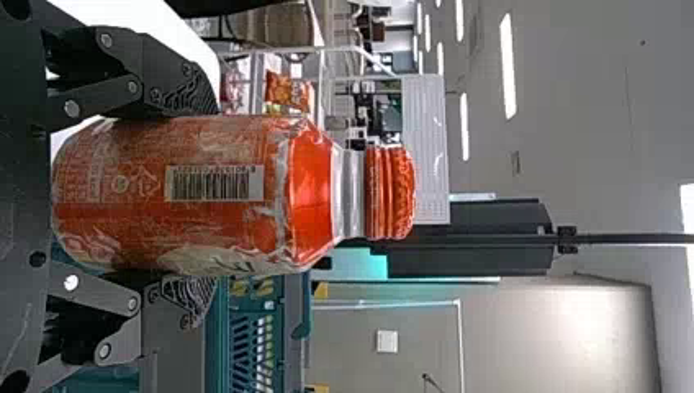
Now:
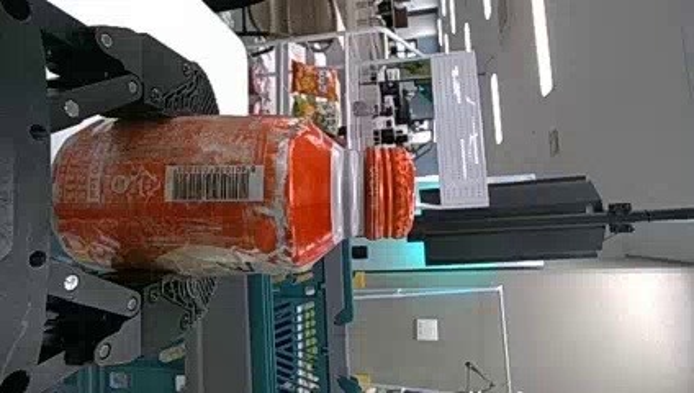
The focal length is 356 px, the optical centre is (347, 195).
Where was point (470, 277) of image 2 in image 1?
[430, 291]
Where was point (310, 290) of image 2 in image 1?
[269, 305]
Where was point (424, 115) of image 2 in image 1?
[396, 128]
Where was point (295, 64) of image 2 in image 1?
[269, 74]
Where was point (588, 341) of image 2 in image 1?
[537, 355]
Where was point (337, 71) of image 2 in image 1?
[311, 84]
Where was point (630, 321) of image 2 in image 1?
[575, 336]
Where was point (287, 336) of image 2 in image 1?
[242, 350]
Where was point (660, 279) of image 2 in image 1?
[601, 297]
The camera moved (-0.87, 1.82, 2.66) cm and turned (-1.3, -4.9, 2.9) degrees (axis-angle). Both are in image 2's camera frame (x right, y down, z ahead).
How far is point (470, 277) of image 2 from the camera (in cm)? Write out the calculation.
Match in image 1: (430, 291)
Lens distortion: small
Corrected for the turn = (430, 291) rotated by (1.3, 4.9, -2.9) degrees = (467, 279)
Shift in x = 467 - 470 = -3 px, too small to triangulate
Estimated depth: about 212.9 cm
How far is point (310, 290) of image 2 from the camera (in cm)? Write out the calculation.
Match in image 1: (269, 305)
Lens distortion: small
Corrected for the turn = (269, 305) rotated by (1.3, 4.9, -2.9) degrees = (306, 298)
Shift in y = 298 - 290 = 8 px, too small to triangulate
Estimated depth: about 54.4 cm
